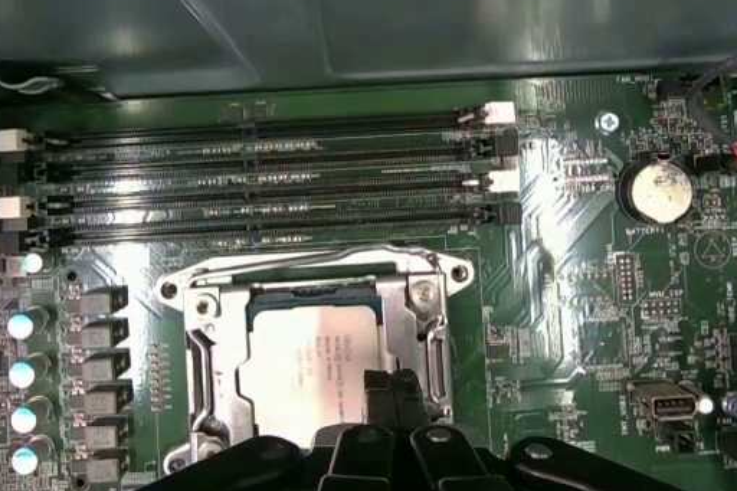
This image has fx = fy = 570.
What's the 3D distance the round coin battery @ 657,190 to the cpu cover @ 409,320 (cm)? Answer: 9.0
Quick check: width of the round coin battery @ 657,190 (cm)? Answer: 2.4
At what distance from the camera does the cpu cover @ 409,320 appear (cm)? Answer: 17.8
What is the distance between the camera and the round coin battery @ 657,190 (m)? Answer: 0.182
